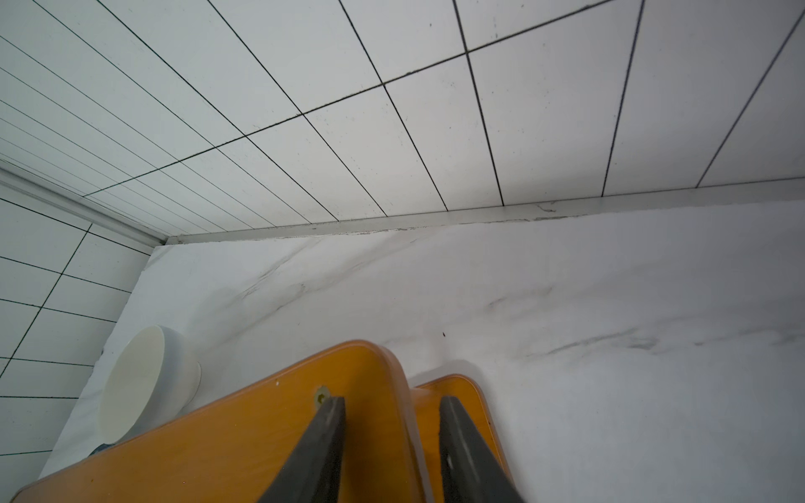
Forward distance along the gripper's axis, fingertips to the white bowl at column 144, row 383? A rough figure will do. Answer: 17 cm
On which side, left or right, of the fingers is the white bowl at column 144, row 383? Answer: left
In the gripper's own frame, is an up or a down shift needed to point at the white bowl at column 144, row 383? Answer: down
